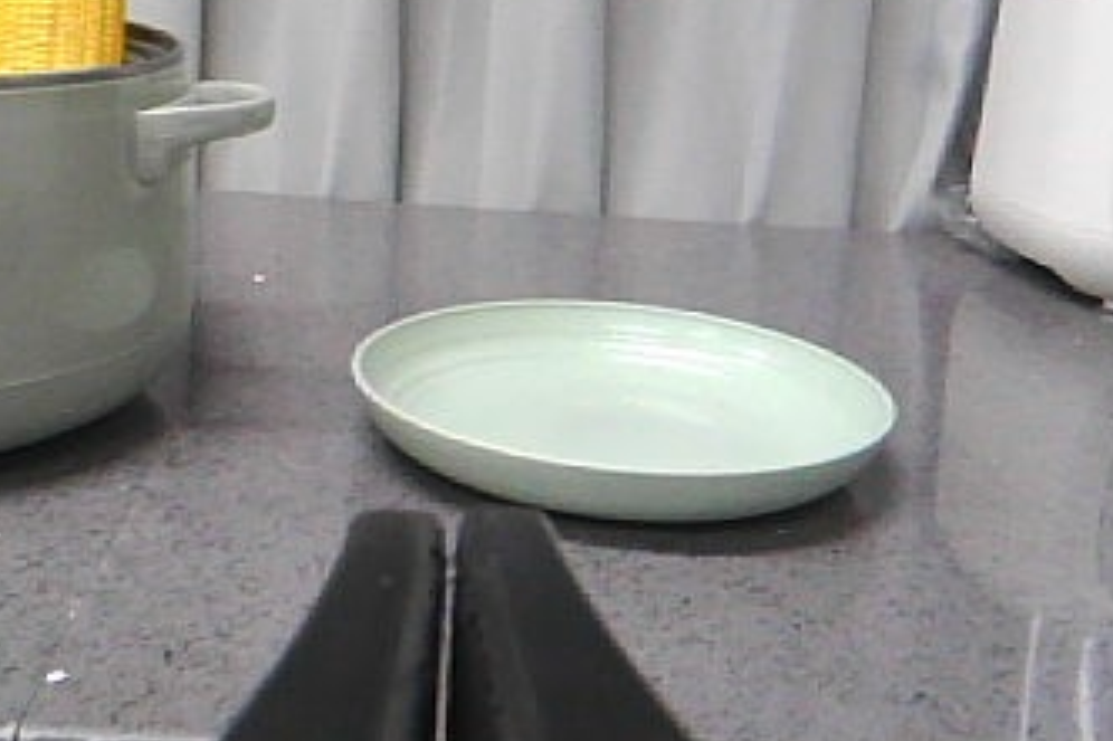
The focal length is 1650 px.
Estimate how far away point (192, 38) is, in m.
1.005
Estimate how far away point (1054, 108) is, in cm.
86.6
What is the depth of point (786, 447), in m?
0.598
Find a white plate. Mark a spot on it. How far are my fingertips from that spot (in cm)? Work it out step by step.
Where the fingertips would meet: pixel (455, 630), depth ~ 12.0 cm
White plate: pixel (601, 407), depth ~ 63.7 cm
Ahead = object depth - fingertip depth = 63.7 - 12.0 = 51.7 cm
Right of the fingertips ~ 5.7 cm
Down from the fingertips ~ 4.3 cm
Straight-line distance = sqrt(ahead**2 + right**2 + down**2) = sqrt(51.7**2 + 5.7**2 + 4.3**2) = 52.2 cm
